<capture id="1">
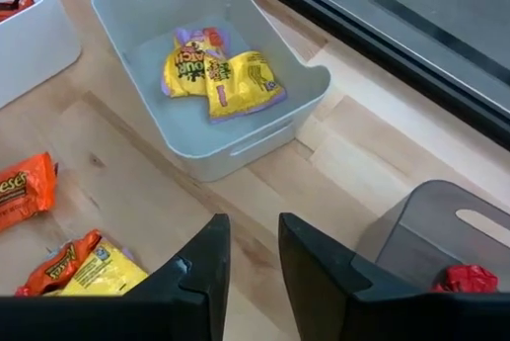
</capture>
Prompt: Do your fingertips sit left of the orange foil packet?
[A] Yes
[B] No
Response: [B] No

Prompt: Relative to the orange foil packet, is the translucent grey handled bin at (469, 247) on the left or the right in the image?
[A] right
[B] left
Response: [A] right

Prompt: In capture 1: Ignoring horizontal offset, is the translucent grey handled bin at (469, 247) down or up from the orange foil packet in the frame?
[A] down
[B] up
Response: [A] down

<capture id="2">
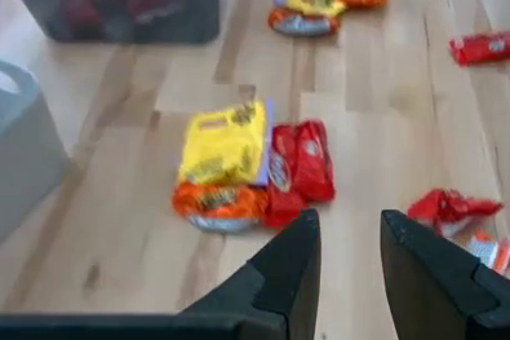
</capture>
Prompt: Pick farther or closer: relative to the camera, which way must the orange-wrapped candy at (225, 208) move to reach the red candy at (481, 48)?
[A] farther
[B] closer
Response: [A] farther

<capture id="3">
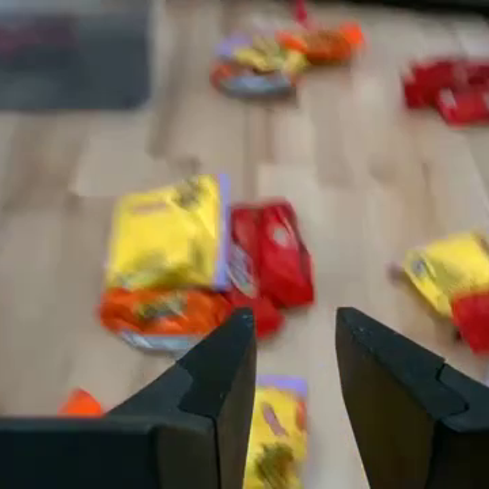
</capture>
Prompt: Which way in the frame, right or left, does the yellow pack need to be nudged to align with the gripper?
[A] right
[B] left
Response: [A] right

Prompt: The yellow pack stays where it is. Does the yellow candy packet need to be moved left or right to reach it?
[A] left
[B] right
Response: [A] left

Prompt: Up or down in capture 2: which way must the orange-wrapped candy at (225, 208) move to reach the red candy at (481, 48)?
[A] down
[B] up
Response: [B] up

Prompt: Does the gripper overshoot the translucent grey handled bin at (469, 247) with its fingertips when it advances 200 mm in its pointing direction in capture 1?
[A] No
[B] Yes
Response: [B] Yes

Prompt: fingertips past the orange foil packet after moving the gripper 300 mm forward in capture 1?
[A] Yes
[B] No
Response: [A] Yes

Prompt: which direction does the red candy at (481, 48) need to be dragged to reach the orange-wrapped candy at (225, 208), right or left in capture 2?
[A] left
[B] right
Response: [A] left

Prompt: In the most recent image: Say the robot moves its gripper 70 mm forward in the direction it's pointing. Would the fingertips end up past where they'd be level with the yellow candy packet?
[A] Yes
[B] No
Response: [B] No

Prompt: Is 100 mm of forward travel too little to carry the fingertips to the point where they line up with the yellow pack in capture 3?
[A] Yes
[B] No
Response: [A] Yes

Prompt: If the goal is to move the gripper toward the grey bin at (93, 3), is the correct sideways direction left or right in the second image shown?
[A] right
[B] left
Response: [B] left

